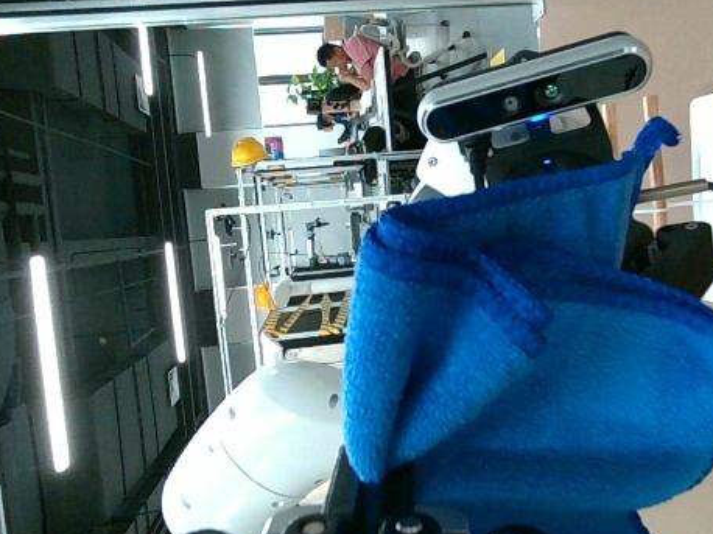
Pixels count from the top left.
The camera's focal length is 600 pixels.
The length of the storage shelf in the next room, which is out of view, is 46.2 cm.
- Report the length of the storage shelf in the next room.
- The storage shelf in the next room is 46.2 cm long.
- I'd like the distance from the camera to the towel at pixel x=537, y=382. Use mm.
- 148 mm
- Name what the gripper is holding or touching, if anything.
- a blue cloth
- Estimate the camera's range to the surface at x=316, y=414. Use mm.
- 403 mm
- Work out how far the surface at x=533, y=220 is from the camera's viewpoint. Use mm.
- 144 mm
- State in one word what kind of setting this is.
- Lab
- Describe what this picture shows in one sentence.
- A sideways view of an indoor workspace shows a blue cloth up close, with white robot parts, a camera, metal frames and people at a desk behind it.
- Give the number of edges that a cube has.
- 12 edges
